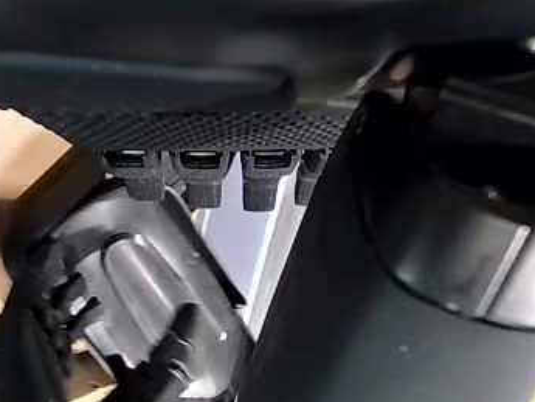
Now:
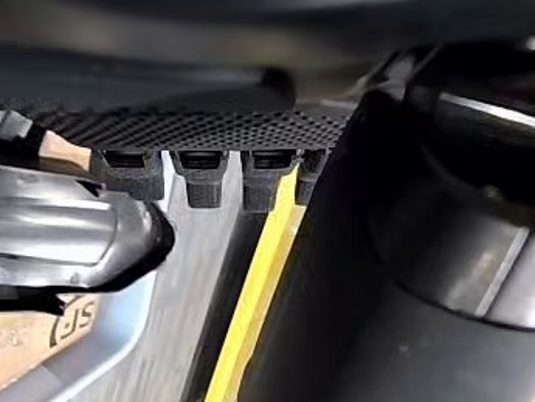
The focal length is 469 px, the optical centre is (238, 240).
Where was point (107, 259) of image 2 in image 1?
[194, 372]
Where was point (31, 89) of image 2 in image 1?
on the gripper
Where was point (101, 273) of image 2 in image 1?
[187, 386]
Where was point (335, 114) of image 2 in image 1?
on the gripper
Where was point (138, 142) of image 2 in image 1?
on the gripper
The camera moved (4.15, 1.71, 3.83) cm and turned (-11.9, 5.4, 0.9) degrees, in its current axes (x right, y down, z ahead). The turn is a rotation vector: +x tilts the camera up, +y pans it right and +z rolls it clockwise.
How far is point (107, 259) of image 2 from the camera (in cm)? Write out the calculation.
Match in image 1: (194, 372)
Lens distortion: small
Without the rotation = (194, 372) rotated by (11.9, -5.4, -0.9) degrees = (152, 273)
Disparity in x = 152 - 107 = 45 px
Pixels from centre = 152 - 238 = -86 px
Depth = (focal length * move right - pixels from centre * move ahead) / disparity = (469 * 4.15 - (-86) * 3.83) / 45 = (1946.35 - (-329.38)) / 45 = 2275.73 / 45 = 50.6 cm
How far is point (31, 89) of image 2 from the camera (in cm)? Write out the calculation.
Match in image 1: it moves with the camera, so can't triangulate
Depth: about 6.2 cm
